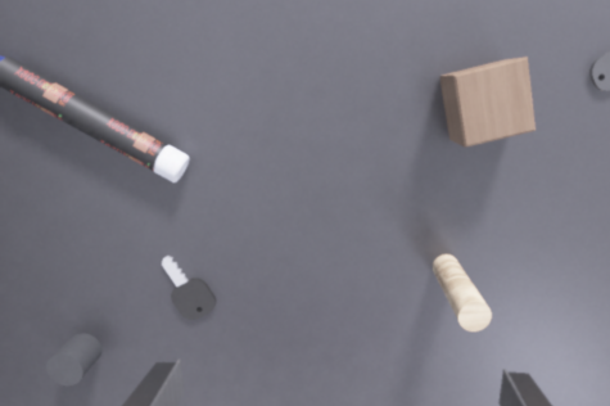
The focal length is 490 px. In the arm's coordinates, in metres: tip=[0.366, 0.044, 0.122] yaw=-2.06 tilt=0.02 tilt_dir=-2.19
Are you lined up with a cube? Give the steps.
Cube: pixel (488, 102)
Spot straight below the gripper: (337, 194)
Error right in the picture ≈ 0.078 m
Error up in the picture ≈ 0.058 m
Picture right, in the arm's axes = (cos(yaw), sin(yaw)) = (cos(-2.06), sin(-2.06)) = (-0.470, -0.883)
Picture up, in the arm's axes = (-sin(yaw), cos(yaw)) = (0.883, -0.470)
Move = error right × picture right + error up × picture up = 0.078 × (-0.470, -0.883) + 0.058 × (0.883, -0.470) = (0.015, -0.096) m
Target = tip + move = (0.366, 0.044) + (0.015, -0.096) = (0.381, -0.052) m
Length of the move = √(0.015² + (-0.096)²) = 0.097 m
Lined up (within 0.02 m)? 0.097 ≥ 0.02, so no
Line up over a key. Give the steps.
Key: pixel (189, 292)
Spot straight below the gripper: (337, 194)
Error right in the picture ≈ -0.099 m
Error up in the picture ≈ -0.067 m
Picture right, in the arm's axes = (cos(yaw), sin(yaw)) = (cos(-2.06), sin(-2.06)) = (-0.470, -0.883)
Picture up, in the arm's axes = (-sin(yaw), cos(yaw)) = (0.883, -0.470)
Move = error right × picture right + error up × picture up = -0.099 × (-0.470, -0.883) + (-0.067) × (0.883, -0.470) = (-0.013, 0.119) m
Target = tip + move = (0.366, 0.044) + (-0.013, 0.119) = (0.353, 0.163) m
Length of the move = √((-0.013)² + 0.119²) = 0.120 m
Lined up to begin with (within 0.02 m)? 0.120 ≥ 0.02, so no
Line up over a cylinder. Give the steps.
Cylinder: pixel (461, 294)
Spot straight below the gripper: (337, 194)
Error right in the picture ≈ 0.067 m
Error up in the picture ≈ -0.041 m
Picture right, in the arm's axes = (cos(yaw), sin(yaw)) = (cos(-2.06), sin(-2.06)) = (-0.470, -0.883)
Picture up, in the arm's axes = (-sin(yaw), cos(yaw)) = (0.883, -0.470)
Move = error right × picture right + error up × picture up = 0.067 × (-0.470, -0.883) + (-0.041) × (0.883, -0.470) = (-0.068, -0.040) m
Target = tip + move = (0.366, 0.044) + (-0.068, -0.040) = (0.298, 0.004) m
Length of the move = √((-0.068)² + (-0.040)²) = 0.079 m
Lined up to begin with (within 0.02 m)? 0.079 ≥ 0.02, so no
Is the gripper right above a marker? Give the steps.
Marker: pixel (91, 118)
Spot straight below the gripper: (337, 194)
Error right in the picture ≈ -0.143 m
Error up in the picture ≈ 0.046 m
Picture right, in the arm's axes = (cos(yaw), sin(yaw)) = (cos(-2.06), sin(-2.06)) = (-0.470, -0.883)
Picture up, in the arm's axes = (-sin(yaw), cos(yaw)) = (0.883, -0.470)
Move = error right × picture right + error up × picture up = -0.143 × (-0.470, -0.883) + 0.046 × (0.883, -0.470) = (0.108, 0.105) m
Target = tip + move = (0.366, 0.044) + (0.108, 0.105) = (0.474, 0.149) m
Length of the move = √(0.108² + 0.105²) = 0.151 m
Lined up (within 0.02 m)? 0.151 ≥ 0.02, so no
